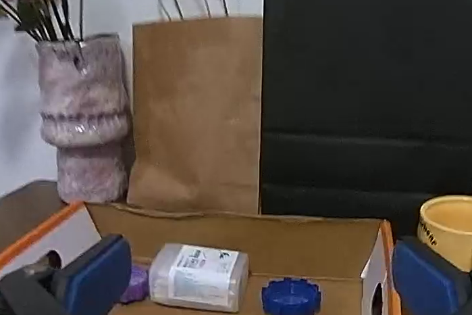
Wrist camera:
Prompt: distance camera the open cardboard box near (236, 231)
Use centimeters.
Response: 50.4 centimeters

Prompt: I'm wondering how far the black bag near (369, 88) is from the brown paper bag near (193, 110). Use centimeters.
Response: 23.9 centimeters

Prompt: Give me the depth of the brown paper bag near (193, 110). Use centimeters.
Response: 66.5 centimeters

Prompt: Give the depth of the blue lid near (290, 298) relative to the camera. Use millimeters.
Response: 430 millimeters

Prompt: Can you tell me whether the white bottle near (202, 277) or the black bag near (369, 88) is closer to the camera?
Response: The white bottle

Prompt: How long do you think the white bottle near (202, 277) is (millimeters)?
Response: 89 millimeters

